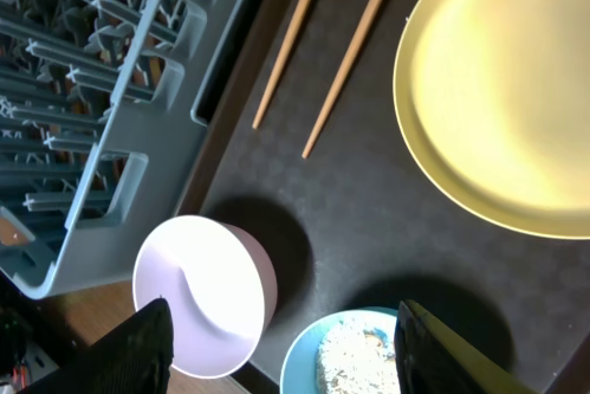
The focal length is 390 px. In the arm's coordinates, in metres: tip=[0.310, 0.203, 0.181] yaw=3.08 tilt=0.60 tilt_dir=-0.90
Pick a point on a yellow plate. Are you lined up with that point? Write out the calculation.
Yellow plate: at (527, 73)
Spot straight below the gripper: (392, 244)
Offset right in the image ≈ 0.081 m
Offset up in the image ≈ 0.107 m
Image right, in the arm's axes = (cos(yaw), sin(yaw)) = (cos(3.08), sin(3.08)) = (-0.998, 0.062)
Image up, in the arm's axes = (-sin(yaw), cos(yaw)) = (-0.062, -0.998)
Move = offset right × image right + offset up × image up = 0.081 × (-0.998, 0.062) + 0.107 × (-0.062, -0.998) = (-0.087, -0.102) m
Target = tip + move = (0.310, 0.203) + (-0.087, -0.102) = (0.223, 0.101) m
Length of the move = √((-0.087)² + (-0.102)²) = 0.134 m
Lined up (within 0.02 m)? 0.134 ≥ 0.02, so no
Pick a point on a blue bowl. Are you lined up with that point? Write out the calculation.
Blue bowl: at (304, 359)
Spot straight below the gripper: (392, 244)
Offset right in the image ≈ -0.056 m
Offset up in the image ≈ -0.081 m
Image right, in the arm's axes = (cos(yaw), sin(yaw)) = (cos(3.08), sin(3.08)) = (-0.998, 0.062)
Image up, in the arm's axes = (-sin(yaw), cos(yaw)) = (-0.062, -0.998)
Move = offset right × image right + offset up × image up = -0.056 × (-0.998, 0.062) + (-0.081) × (-0.062, -0.998) = (0.061, 0.077) m
Target = tip + move = (0.310, 0.203) + (0.061, 0.077) = (0.371, 0.280) m
Length of the move = √(0.061² + 0.077²) = 0.098 m
Lined up (within 0.02 m)? 0.098 ≥ 0.02, so no
